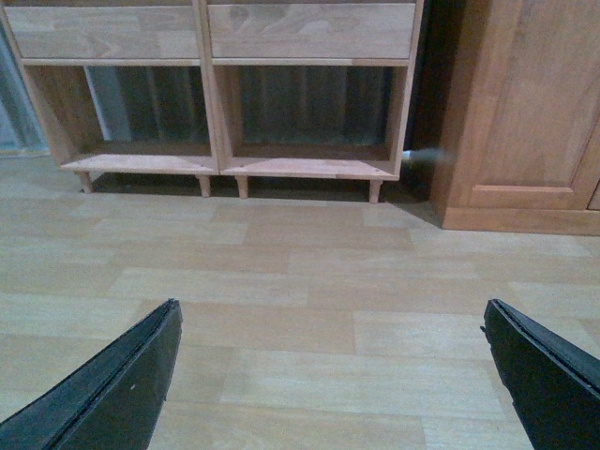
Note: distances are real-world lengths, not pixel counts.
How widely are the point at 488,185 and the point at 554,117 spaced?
0.24 meters

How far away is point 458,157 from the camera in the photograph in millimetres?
1073

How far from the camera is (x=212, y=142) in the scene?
128.4 centimetres

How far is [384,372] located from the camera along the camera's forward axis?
703 mm

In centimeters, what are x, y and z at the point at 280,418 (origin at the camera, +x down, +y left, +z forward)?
(31.9, 3.2, 62.5)

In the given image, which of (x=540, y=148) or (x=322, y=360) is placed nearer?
(x=322, y=360)

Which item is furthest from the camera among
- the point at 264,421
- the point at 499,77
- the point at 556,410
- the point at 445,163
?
the point at 445,163

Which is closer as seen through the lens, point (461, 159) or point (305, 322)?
point (305, 322)

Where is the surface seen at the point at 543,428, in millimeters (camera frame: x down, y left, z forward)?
(43, -53, 80)

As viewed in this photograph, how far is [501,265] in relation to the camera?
972 millimetres

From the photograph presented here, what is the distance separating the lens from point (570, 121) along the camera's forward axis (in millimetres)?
995

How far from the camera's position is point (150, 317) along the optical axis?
0.295 ft

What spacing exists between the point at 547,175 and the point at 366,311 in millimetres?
713

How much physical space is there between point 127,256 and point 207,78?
583 mm

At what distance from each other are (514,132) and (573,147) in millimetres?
171

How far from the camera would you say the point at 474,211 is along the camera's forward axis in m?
1.15

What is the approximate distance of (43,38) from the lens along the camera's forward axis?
1106mm

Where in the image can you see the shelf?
(202, 76)
